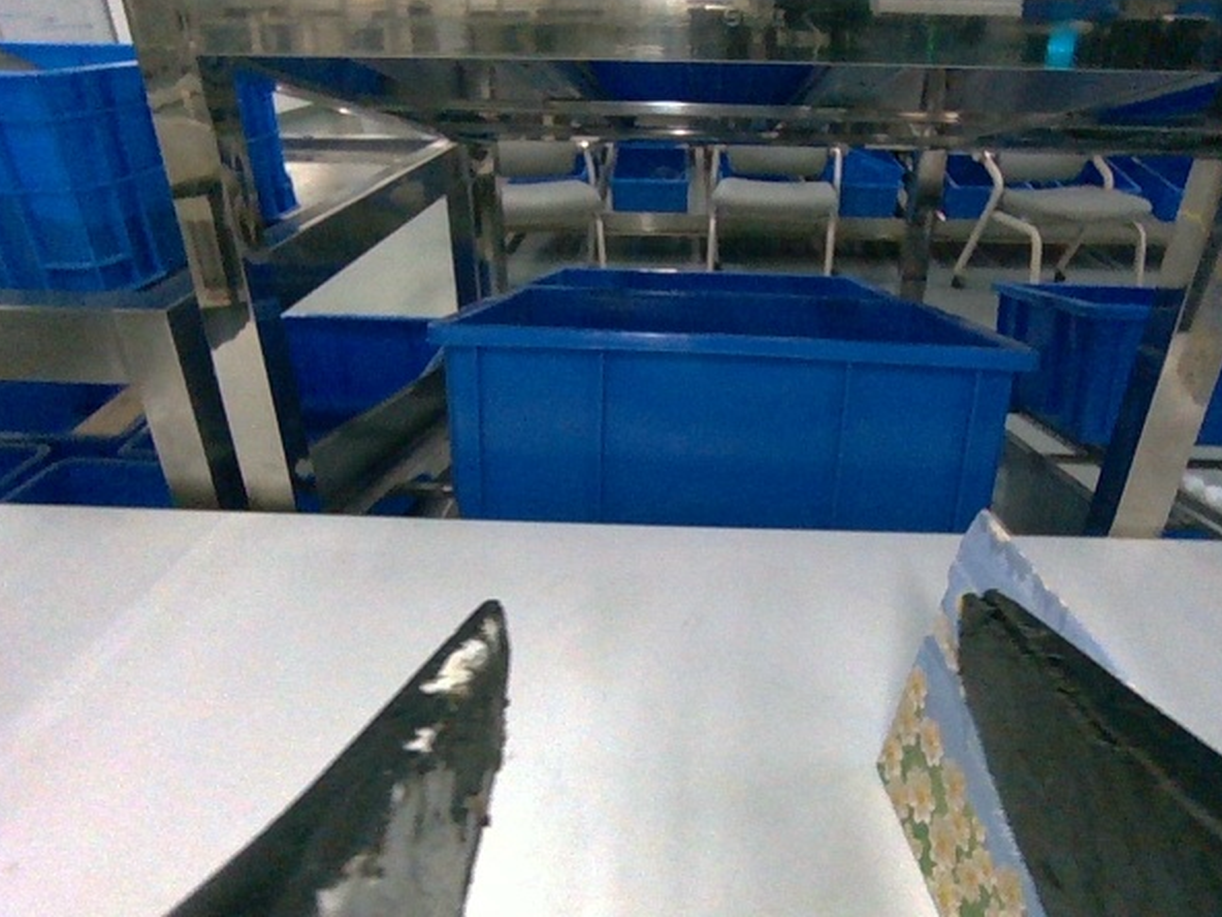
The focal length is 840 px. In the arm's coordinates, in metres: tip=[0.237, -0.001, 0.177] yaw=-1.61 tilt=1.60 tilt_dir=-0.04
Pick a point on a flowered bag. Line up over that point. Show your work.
Flowered bag: at (942, 820)
Going straight down, the gripper lands: below the image
Gap right in the image ≈ 0.109 m
Gap up in the image ≈ 0.151 m
Image right, in the arm's axes = (cos(yaw), sin(yaw)) = (cos(-1.61), sin(-1.61)) = (-0.039, -0.999)
Image up, in the arm's axes = (-sin(yaw), cos(yaw)) = (0.999, -0.039)
Move = gap right × image right + gap up × image up = 0.109 × (-0.039, -0.999) + 0.151 × (0.999, -0.039) = (0.147, -0.115) m
New position = tip + move = (0.237, -0.001) + (0.147, -0.115) = (0.384, -0.116) m
Distance to move = √(0.147² + (-0.115)²) = 0.187 m
Lined up to begin with (within 0.02 m)? 0.187 ≥ 0.02, so no
